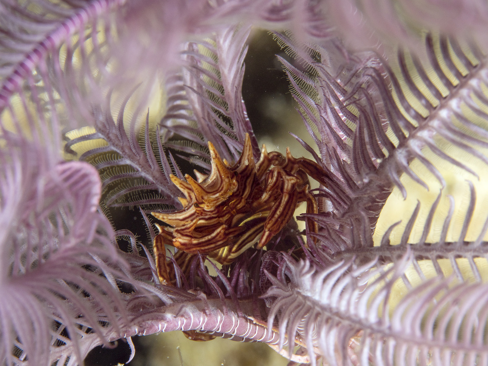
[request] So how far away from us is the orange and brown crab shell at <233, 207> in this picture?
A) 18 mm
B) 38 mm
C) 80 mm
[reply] B) 38 mm
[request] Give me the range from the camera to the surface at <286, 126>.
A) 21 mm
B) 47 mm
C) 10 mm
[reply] B) 47 mm
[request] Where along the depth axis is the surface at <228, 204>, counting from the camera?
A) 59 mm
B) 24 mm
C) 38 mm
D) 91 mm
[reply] C) 38 mm
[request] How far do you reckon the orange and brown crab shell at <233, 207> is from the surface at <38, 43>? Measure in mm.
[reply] 21 mm
